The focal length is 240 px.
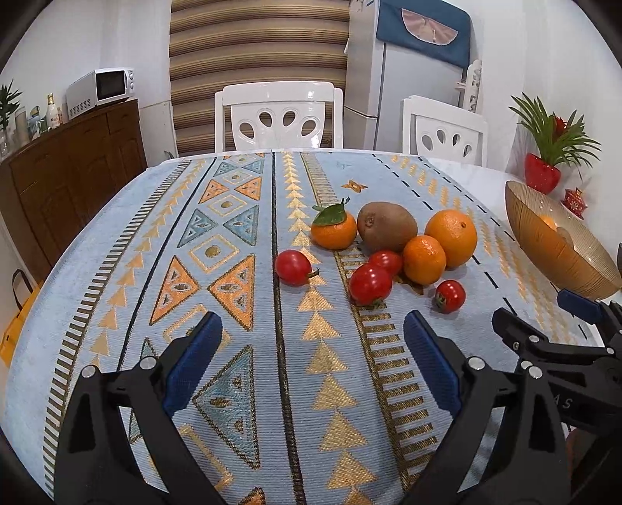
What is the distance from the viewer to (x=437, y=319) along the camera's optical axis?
17.7 cm

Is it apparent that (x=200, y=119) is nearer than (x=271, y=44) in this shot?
No

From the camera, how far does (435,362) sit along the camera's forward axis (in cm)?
7.5

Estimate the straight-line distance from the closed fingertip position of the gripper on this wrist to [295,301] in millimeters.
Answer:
64

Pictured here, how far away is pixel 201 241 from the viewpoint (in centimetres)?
24.9

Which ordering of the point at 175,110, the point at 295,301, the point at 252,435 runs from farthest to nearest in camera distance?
the point at 175,110 > the point at 295,301 > the point at 252,435

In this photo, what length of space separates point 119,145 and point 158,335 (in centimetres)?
156.8

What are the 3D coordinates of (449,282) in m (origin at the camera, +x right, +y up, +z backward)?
(0.119, -0.029, -0.179)

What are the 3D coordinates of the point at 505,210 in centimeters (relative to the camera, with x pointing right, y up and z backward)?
(39.4, 7.9, -36.3)

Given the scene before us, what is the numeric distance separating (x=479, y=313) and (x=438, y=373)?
156mm

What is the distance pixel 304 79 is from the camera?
4.556 feet

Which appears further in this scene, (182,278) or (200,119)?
(200,119)

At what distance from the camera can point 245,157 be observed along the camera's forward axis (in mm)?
472

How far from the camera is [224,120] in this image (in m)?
0.59

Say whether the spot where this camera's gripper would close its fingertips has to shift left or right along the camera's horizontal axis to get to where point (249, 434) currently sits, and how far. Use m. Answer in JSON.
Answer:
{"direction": "left", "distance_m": 0.036}

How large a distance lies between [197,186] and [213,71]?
1535mm

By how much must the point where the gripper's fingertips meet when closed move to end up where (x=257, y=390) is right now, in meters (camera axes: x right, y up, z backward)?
(-0.034, -0.056, -0.002)

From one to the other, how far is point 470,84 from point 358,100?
0.64 meters

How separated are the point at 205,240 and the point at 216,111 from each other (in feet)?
1.70

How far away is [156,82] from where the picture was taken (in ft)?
3.86

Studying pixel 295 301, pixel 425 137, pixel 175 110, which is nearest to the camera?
pixel 295 301

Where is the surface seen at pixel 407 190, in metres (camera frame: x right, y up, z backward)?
(0.163, 0.098, -0.372)

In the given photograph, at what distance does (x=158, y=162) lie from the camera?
1580 mm

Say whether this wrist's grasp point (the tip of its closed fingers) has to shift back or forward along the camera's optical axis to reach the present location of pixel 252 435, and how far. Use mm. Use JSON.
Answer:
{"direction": "back", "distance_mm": 23}

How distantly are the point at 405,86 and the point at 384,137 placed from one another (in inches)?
11.96

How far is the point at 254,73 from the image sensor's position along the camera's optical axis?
1.31 metres

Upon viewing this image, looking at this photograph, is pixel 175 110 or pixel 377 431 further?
pixel 175 110
